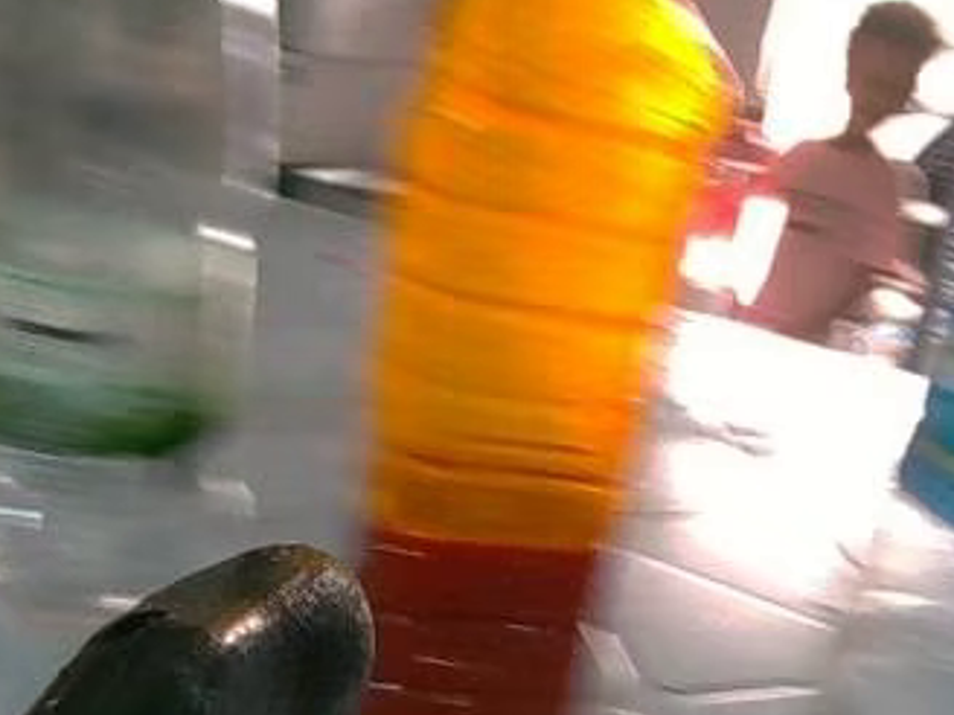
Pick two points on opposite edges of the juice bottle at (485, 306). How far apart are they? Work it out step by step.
Actual size: about 5.4 cm
Edges: (386, 279), (661, 355)
Size in the image = sqrt((661 - 386)^2 + (355 - 279)^2) = 285 px
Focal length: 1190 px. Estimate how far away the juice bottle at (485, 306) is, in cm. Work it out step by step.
Distance from the camera = focal length * actual size / size in the image = 1190 * 5.4 / 285 = 22.5 cm
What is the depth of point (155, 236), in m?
0.234
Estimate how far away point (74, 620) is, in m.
0.273
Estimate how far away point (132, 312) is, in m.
0.237
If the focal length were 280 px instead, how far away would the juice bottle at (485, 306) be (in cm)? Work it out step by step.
Distance from the camera = focal length * actual size / size in the image = 280 * 5.4 / 285 = 5.3 cm
